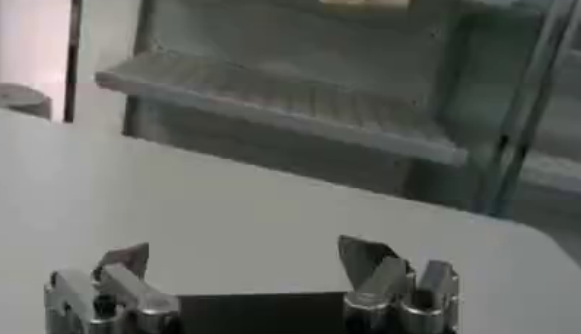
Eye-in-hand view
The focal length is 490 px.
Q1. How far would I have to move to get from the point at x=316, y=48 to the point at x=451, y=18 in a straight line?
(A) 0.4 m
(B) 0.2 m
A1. (A) 0.4 m

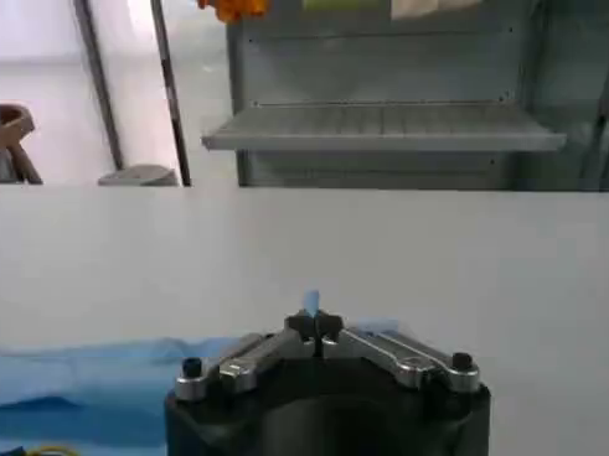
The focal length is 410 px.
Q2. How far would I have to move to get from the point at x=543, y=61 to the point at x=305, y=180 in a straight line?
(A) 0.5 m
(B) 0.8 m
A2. (B) 0.8 m

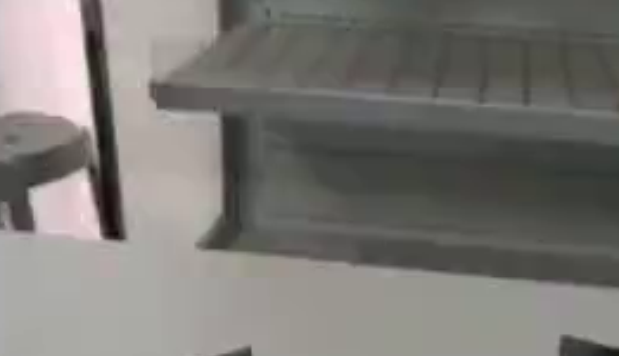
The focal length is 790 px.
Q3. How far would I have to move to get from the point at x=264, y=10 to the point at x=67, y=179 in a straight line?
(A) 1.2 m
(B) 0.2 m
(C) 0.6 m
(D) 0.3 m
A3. (C) 0.6 m

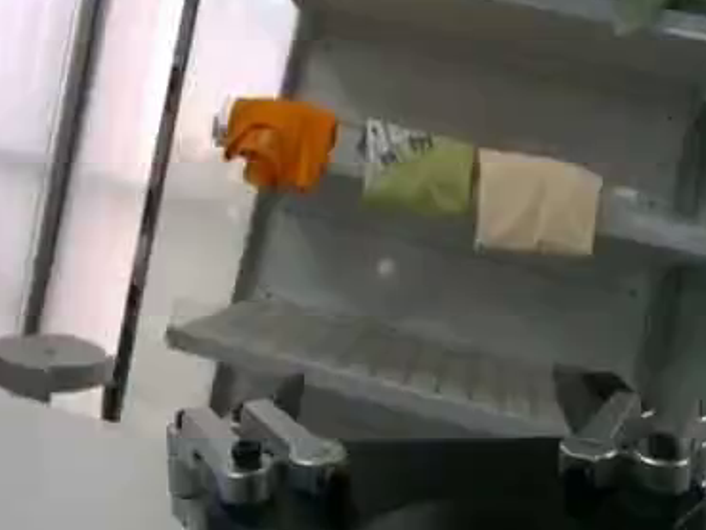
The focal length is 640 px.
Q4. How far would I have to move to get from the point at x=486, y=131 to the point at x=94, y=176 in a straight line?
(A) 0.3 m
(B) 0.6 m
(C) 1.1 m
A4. (C) 1.1 m

